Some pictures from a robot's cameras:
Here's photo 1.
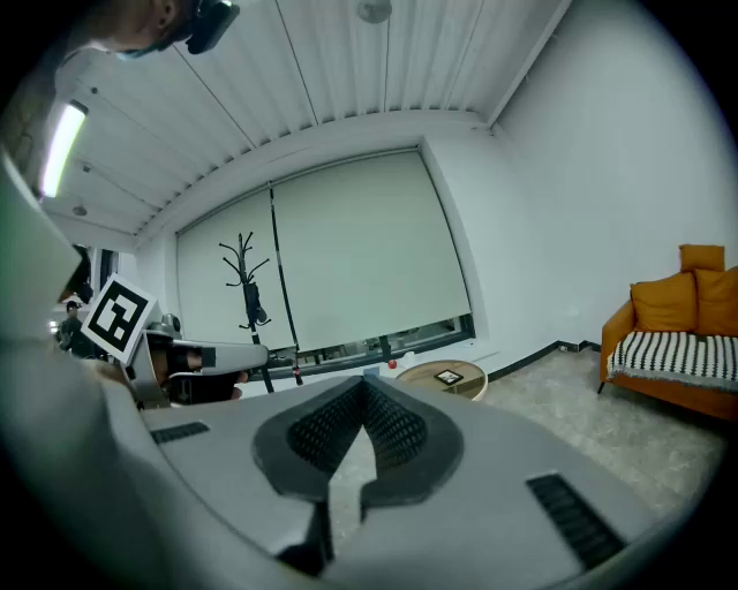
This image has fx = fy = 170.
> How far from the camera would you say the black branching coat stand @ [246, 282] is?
1.09 metres
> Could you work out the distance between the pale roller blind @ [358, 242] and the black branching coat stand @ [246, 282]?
1.00 metres
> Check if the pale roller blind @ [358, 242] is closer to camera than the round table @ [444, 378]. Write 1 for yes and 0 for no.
0
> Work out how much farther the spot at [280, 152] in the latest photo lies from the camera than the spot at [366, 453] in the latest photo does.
0.53 metres
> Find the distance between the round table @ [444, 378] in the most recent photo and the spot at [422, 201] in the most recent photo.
1.58 metres
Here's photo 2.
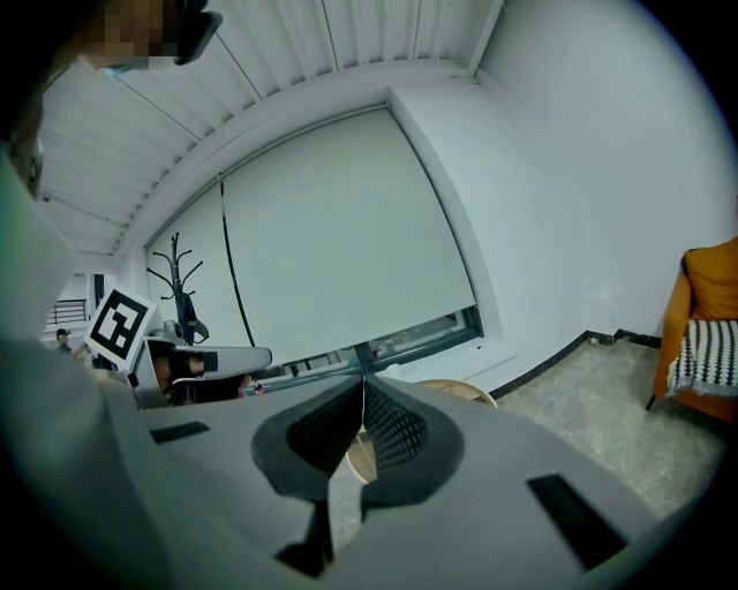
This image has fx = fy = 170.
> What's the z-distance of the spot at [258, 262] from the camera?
1.21 metres
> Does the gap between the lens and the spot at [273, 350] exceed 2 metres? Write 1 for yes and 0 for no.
0
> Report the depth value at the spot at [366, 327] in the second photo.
1.16 metres
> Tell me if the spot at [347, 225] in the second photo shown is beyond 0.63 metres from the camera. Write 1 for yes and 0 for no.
1
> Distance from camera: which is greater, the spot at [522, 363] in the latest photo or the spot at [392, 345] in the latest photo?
the spot at [392, 345] in the latest photo
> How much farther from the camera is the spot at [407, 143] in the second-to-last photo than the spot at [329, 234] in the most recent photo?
0.38 metres
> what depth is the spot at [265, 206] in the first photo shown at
1.64 metres
